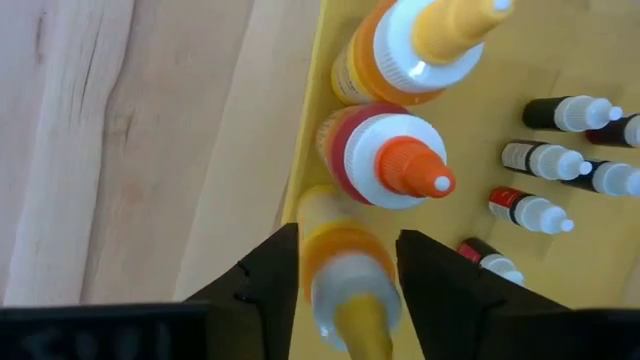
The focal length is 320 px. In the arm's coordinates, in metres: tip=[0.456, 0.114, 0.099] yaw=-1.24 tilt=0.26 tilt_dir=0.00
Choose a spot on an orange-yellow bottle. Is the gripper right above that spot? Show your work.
Orange-yellow bottle: at (335, 255)
Going straight down, the gripper lands at: (352, 239)
Error right in the image ≈ -0.007 m
Error up in the image ≈ -0.004 m
Image right, in the arm's axes = (cos(yaw), sin(yaw)) = (cos(-1.24), sin(-1.24)) = (0.325, -0.946)
Image up, in the arm's axes = (-sin(yaw), cos(yaw)) = (0.946, 0.325)
Move = error right × image right + error up × image up = -0.007 × (0.325, -0.946) + (-0.004) × (0.946, 0.325) = (-0.006, 0.005) m
New position = tip + move = (0.456, 0.114) + (-0.006, 0.005) = (0.450, 0.119) m
Length of the move = √((-0.006)² + 0.005²) = 0.008 m
Lined up (within 0.02 m)? 0.008 < 0.02, so yes
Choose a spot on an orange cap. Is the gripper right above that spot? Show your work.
Orange cap: at (392, 162)
Going straight down, the gripper lands at: (352, 239)
Error right in the image ≈ 0.006 m
Error up in the image ≈ 0.027 m
Image right, in the arm's axes = (cos(yaw), sin(yaw)) = (cos(-1.24), sin(-1.24)) = (0.325, -0.946)
Image up, in the arm's axes = (-sin(yaw), cos(yaw)) = (0.946, 0.325)
Move = error right × image right + error up × image up = 0.006 × (0.325, -0.946) + 0.027 × (0.946, 0.325) = (0.027, 0.003) m
New position = tip + move = (0.456, 0.114) + (0.027, 0.003) = (0.483, 0.117) m
Length of the move = √(0.027² + 0.003²) = 0.027 m
Lined up (within 0.02 m)? 0.027 ≥ 0.02, so no
